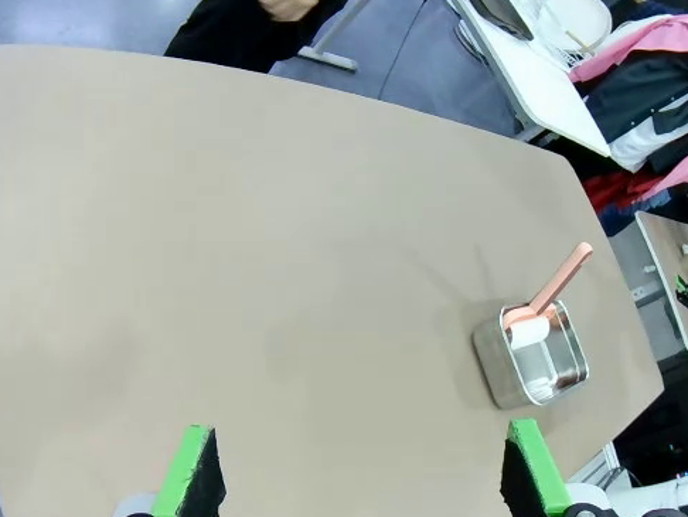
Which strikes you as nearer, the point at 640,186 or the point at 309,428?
the point at 309,428

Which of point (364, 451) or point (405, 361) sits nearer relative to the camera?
point (364, 451)

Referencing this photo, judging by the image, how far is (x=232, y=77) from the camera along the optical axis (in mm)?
570

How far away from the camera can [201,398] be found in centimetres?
38.3

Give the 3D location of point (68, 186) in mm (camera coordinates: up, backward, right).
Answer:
(64, -392, -233)

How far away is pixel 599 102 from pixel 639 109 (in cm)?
16.2

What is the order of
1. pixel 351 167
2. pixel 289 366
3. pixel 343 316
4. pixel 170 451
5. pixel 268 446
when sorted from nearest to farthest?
pixel 170 451 → pixel 268 446 → pixel 289 366 → pixel 343 316 → pixel 351 167

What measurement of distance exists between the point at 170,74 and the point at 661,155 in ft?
6.19

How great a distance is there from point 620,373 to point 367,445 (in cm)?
63.4

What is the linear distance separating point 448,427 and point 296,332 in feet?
0.66

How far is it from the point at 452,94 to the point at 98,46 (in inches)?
72.54

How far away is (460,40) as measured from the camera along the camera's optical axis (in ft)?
10.45

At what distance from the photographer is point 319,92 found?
2.154ft

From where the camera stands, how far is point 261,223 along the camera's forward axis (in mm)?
500

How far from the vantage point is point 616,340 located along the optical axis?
2.910 feet

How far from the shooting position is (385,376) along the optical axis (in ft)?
1.66

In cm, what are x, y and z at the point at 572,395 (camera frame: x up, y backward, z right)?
(-20.3, -70.2, 34.5)

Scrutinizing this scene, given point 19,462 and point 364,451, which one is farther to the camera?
point 364,451

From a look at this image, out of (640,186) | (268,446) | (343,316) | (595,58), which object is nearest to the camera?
(268,446)

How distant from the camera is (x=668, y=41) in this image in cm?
137.9

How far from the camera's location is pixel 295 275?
49.5 centimetres

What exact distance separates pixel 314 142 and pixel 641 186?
70.59 inches

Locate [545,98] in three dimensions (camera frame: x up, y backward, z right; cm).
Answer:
(46.1, -133.7, 56.7)
